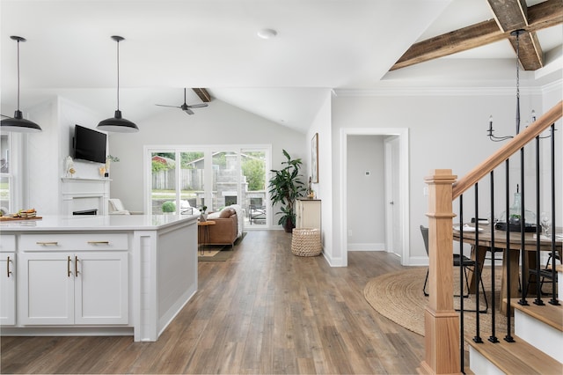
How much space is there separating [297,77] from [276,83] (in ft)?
1.13

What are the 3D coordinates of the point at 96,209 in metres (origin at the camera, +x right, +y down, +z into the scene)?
(-4.32, 0.52, 7.51)

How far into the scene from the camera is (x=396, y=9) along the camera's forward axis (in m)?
2.55

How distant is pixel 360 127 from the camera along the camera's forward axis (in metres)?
4.74

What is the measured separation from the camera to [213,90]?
25.9 feet

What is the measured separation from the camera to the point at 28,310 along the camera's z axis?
2.45 m

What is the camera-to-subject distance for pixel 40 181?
238 inches

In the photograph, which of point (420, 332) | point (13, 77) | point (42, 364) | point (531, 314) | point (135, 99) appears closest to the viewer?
point (531, 314)

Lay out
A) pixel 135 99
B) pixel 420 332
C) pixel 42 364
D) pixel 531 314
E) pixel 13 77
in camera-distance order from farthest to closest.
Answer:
pixel 135 99 → pixel 13 77 → pixel 420 332 → pixel 42 364 → pixel 531 314

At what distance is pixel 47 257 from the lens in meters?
2.45

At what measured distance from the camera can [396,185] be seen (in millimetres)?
5398

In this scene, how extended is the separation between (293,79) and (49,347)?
3.70 meters

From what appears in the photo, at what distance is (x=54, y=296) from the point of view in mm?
2447

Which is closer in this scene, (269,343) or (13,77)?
(269,343)

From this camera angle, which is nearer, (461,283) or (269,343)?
(461,283)

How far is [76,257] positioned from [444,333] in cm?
255

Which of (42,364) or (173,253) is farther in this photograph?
(173,253)

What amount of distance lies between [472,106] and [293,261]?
3546 millimetres

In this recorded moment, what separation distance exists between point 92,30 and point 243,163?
618 centimetres

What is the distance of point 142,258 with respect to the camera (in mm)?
2428

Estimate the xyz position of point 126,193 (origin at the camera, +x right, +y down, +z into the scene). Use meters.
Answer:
(-4.31, 0.16, 8.94)

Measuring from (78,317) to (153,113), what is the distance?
728 centimetres

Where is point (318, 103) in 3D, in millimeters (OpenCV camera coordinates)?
(641, -1476, 5656)
